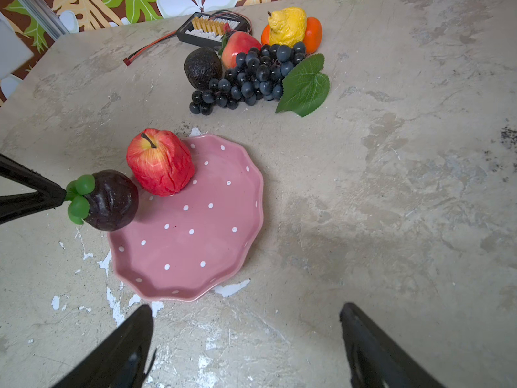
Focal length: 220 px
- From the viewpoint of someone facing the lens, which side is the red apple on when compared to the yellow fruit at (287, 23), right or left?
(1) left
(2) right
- (2)
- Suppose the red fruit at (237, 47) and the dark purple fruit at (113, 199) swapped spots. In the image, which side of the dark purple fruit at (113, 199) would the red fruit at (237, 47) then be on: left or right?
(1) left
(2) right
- (1)
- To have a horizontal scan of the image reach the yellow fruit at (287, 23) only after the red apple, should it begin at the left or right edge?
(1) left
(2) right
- (1)
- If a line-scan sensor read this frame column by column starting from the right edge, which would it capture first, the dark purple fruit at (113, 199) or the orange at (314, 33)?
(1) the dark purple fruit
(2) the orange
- (2)
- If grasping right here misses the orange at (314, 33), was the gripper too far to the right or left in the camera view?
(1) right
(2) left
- (2)
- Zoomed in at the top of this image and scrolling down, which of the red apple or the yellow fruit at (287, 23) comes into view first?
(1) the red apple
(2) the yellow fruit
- (2)
